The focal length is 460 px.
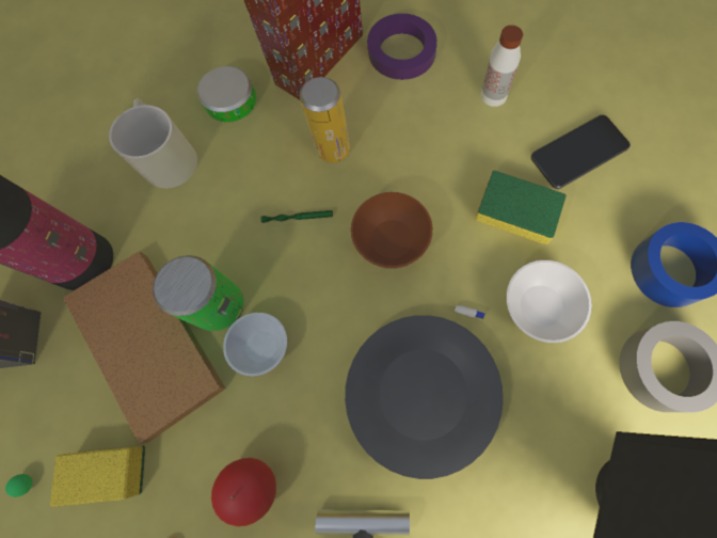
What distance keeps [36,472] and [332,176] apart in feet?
1.789

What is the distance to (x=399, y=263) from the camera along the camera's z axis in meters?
0.639

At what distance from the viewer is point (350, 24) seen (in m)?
0.737

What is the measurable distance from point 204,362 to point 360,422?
21.6 centimetres

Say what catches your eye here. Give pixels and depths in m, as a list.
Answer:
- sponge [97, 476]: 0.568 m
- can [226, 94]: 0.727 m
- phone [579, 152]: 0.678 m
- bottle [502, 66]: 0.642 m

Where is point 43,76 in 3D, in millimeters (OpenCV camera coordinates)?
(-517, -318, 808)

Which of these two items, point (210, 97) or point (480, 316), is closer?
point (480, 316)

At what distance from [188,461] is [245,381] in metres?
0.117

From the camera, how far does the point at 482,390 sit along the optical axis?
22.91 inches

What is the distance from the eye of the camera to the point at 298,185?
708mm

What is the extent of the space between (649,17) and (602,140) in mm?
279

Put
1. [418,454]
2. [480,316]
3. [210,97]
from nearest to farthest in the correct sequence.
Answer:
[418,454] → [480,316] → [210,97]

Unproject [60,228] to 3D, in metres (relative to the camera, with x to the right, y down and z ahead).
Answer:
(-0.360, -0.048, 0.592)

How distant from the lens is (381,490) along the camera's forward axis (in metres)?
0.569

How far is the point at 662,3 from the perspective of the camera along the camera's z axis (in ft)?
2.497

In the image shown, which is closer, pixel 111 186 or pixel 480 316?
pixel 480 316

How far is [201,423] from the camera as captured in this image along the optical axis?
61.4cm

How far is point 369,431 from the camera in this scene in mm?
577
